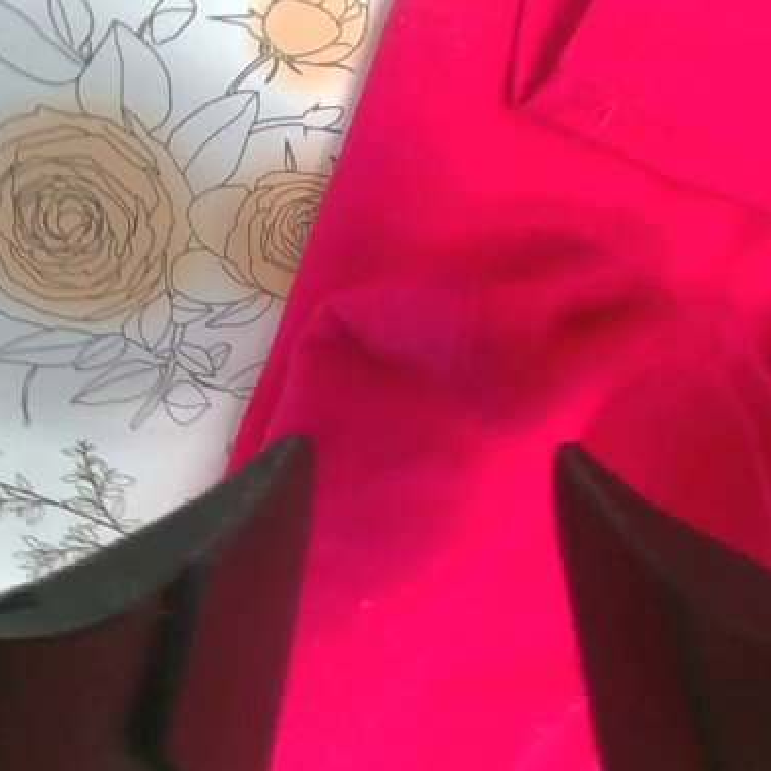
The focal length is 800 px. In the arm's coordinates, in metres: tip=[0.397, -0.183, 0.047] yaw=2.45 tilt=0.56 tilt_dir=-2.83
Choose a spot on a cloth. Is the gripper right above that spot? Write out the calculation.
Cloth: pixel (708, 169)
Where the gripper would land: (397, 412)
Offset right in the image ≈ 0.066 m
Offset up in the image ≈ 0.047 m
Image right, in the arm's axes = (cos(yaw), sin(yaw)) = (cos(2.45), sin(2.45)) = (-0.770, 0.638)
Image up, in the arm's axes = (-sin(yaw), cos(yaw)) = (-0.638, -0.770)
Move = offset right * image right + offset up * image up = 0.066 * (-0.770, 0.638) + 0.047 * (-0.638, -0.770) = (-0.081, 0.006) m
New position = tip + move = (0.397, -0.183) + (-0.081, 0.006) = (0.316, -0.177) m
Length of the move = sqrt((-0.081)^2 + 0.006^2) = 0.081 m
Lined up (within 0.02 m)? 0.081 >= 0.02, so no
